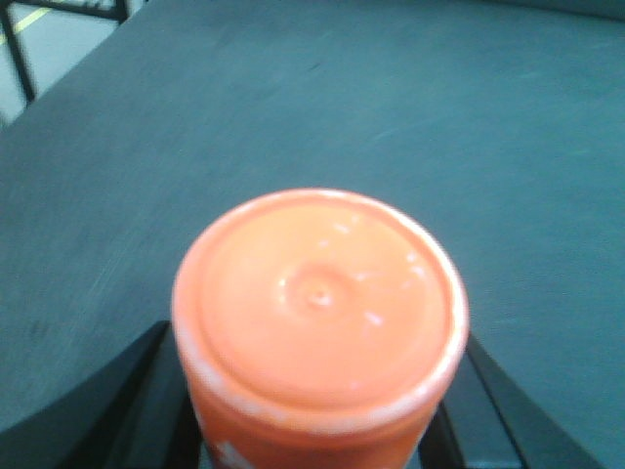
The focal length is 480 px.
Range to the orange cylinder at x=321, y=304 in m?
0.079m
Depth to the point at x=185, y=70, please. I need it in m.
0.433m
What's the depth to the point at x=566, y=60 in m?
0.483m
